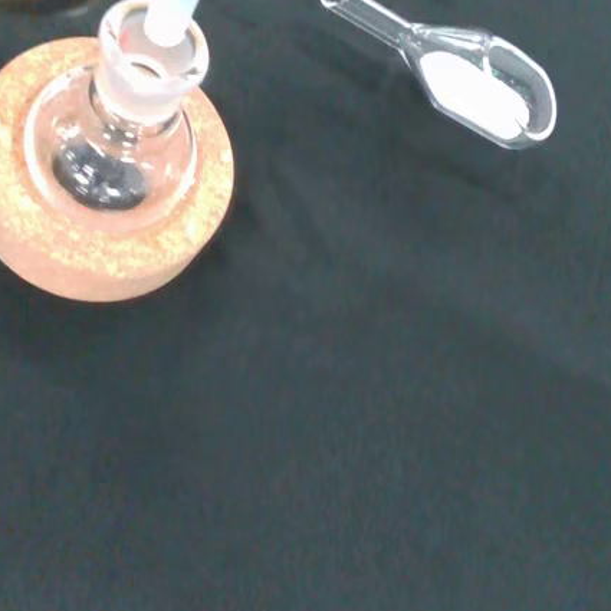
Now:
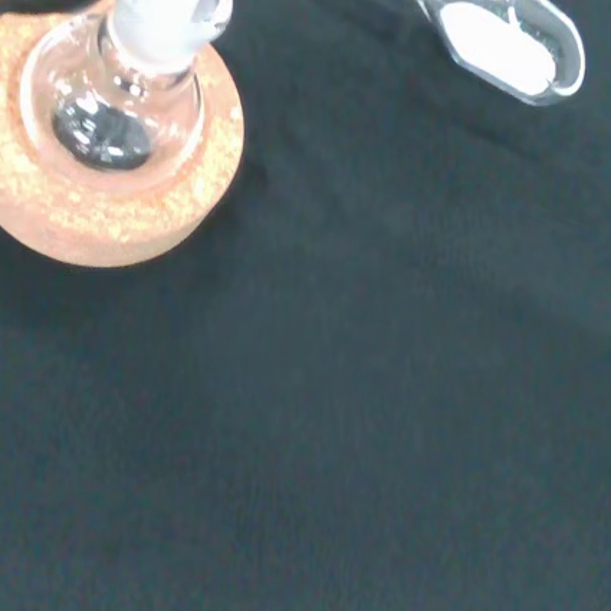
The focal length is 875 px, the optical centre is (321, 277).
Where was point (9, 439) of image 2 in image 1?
[8, 466]
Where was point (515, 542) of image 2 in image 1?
[491, 567]
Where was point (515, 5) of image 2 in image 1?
[489, 54]
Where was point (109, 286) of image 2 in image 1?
[105, 320]
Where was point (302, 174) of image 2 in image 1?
[289, 214]
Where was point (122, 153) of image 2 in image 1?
[120, 193]
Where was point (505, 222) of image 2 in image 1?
[481, 259]
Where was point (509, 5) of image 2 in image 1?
[484, 54]
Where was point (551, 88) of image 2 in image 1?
[524, 133]
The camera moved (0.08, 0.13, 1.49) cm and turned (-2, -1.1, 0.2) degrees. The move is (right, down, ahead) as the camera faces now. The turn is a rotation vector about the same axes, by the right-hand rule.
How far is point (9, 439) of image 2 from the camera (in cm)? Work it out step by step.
In image 1: (8, 466)
Lens distortion: small
Corrected for the turn = (8, 466) rotated by (2, 1.1, -0.2) degrees = (29, 434)
Disparity in x = 29 − 9 = 20 px
Pixels from centre = 29 − 321 = -292 px
Depth = (focal length × move right − pixels from centre × move ahead) / disparity = (875 × 0.08 − (-292) × 1.49) / 20 = (70 − (-435.08)) / 20 = 505.08 / 20 = 25.3 cm
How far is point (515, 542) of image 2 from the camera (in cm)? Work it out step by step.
In image 1: (491, 567)
Lens distortion: small
Corrected for the turn = (491, 567) rotated by (2, 1.1, -0.2) degrees = (508, 534)
Disparity in y = 534 − 542 = -8 px, too small to triangulate
Estimated depth ≈ 29.7 cm
